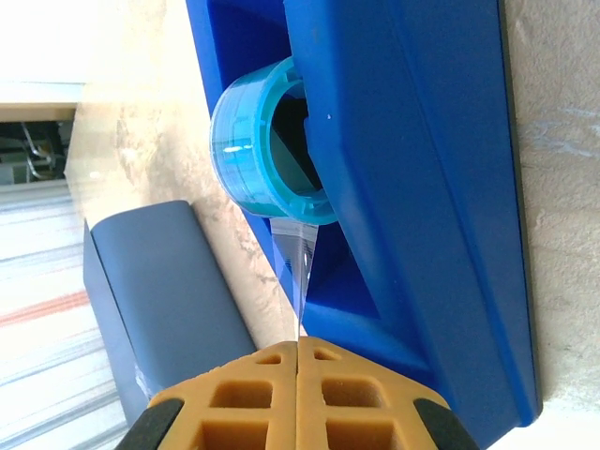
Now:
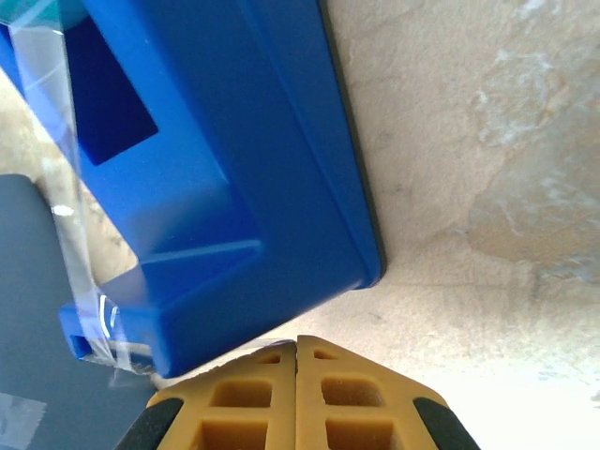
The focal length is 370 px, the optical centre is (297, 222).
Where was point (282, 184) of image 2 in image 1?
[471, 362]
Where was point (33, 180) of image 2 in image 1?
[190, 204]
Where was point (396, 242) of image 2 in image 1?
[553, 388]
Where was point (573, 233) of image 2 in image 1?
out of view
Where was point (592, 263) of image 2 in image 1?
out of view
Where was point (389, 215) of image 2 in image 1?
[551, 364]
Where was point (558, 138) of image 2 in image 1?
out of view
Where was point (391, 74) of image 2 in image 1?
[579, 251]
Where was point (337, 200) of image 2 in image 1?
[510, 361]
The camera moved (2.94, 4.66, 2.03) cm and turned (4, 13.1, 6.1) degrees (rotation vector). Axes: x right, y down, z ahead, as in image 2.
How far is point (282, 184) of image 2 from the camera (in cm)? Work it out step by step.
In image 1: (471, 362)
Lens distortion: small
With the camera's turn undone = (471, 362) rotated by (-4, -13.1, -6.1) degrees = (393, 366)
Disparity in y = 366 - 184 = 182 px
Pixels from centre = 366 - 222 = 144 px
Depth = (focal length · move down - pixels from centre · move ahead) / disparity = (370 · 4.66 - 144 · 2.03) / 182 = (1724.2 - 292.32) / 182 = 1431.88 / 182 = 7.9 cm
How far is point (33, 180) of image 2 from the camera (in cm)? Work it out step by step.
In image 1: (190, 204)
Lens distortion: small
With the camera's turn undone = (190, 204) rotated by (-4, -13.1, -6.1) degrees = (90, 247)
Disparity in y = 247 - 180 = 67 px
Pixels from centre = 247 - 222 = 25 px
Depth = (focal length · move down - pixels from centre · move ahead) / disparity = (370 · 4.66 - 25 · 2.03) / 67 = (1724.2 - 50.75) / 67 = 1673.45 / 67 = 25.0 cm
